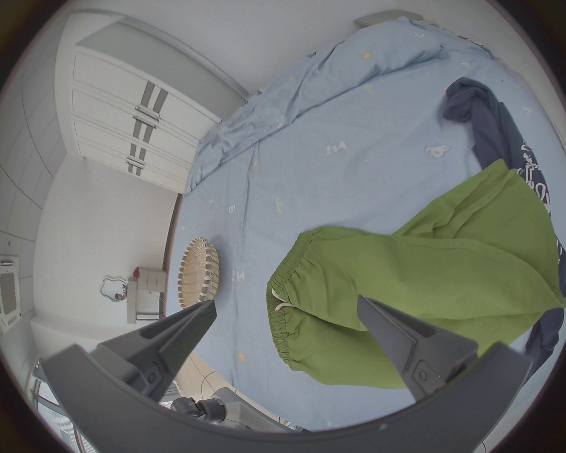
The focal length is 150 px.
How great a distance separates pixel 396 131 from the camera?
0.24 meters

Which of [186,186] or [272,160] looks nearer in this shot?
[272,160]

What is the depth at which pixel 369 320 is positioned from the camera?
71mm

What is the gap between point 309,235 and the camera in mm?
300

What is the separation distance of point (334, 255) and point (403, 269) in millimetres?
109

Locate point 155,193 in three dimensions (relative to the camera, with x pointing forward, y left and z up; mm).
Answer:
(2062, 2109, 545)

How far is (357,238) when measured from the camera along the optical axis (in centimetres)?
22.9

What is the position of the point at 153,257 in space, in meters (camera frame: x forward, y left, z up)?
(2.206, 2.308, -0.560)

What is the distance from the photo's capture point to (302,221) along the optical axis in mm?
340

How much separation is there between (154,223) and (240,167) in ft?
8.32

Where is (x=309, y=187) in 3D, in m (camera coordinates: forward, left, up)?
(0.351, -0.064, 0.092)

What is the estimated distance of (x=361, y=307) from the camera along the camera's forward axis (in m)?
0.08

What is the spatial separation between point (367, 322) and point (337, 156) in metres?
0.34

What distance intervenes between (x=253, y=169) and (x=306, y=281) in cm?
43.6

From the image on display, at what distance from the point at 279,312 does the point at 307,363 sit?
0.330ft

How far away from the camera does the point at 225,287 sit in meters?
0.45

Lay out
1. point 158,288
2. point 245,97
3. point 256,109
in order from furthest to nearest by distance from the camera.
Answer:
point 158,288 > point 245,97 > point 256,109

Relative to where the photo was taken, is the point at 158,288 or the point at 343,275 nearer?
the point at 343,275

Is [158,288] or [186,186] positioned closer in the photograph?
[186,186]

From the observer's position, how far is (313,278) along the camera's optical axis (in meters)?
0.24

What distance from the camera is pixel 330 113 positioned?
1.200ft

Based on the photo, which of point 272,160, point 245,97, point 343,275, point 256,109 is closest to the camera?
point 343,275

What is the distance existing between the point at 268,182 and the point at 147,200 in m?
2.66
